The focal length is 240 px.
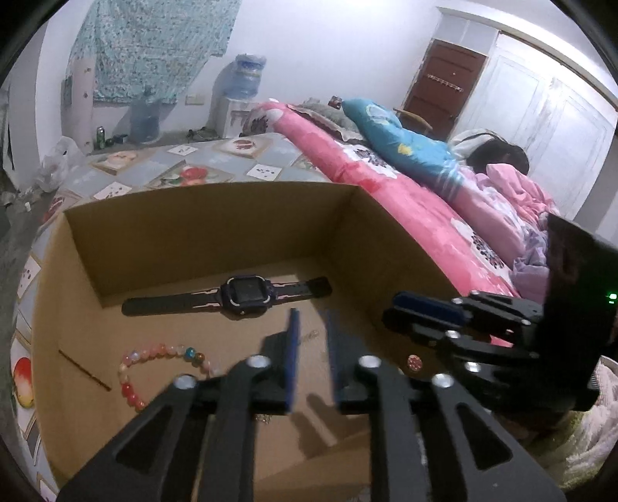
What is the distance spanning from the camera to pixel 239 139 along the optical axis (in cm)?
53.9

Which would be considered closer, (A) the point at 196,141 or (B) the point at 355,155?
(B) the point at 355,155

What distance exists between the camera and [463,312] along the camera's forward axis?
0.135m

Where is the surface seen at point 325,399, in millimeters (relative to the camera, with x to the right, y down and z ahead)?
(15, 131, 195)

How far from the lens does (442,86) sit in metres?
1.890

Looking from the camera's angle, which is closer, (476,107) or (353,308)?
(353,308)

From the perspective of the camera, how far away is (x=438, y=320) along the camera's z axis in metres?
0.133

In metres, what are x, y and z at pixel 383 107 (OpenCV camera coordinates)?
(0.298, -0.616, 0.778)

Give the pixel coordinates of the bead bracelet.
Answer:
(155, 371)

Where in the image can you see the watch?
(232,295)

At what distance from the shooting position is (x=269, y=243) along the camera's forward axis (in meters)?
0.255

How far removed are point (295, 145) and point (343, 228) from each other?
1.430ft

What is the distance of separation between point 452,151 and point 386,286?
55.57 inches

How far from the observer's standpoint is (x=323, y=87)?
72.55 inches

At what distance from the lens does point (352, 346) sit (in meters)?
0.091

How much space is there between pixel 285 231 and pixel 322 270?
7.9 cm

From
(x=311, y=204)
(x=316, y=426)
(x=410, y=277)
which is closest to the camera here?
(x=316, y=426)

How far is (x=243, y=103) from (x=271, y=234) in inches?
72.68

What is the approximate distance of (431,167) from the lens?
2.002 ft

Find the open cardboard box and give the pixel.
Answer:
(216, 227)

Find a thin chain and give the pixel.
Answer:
(309, 336)
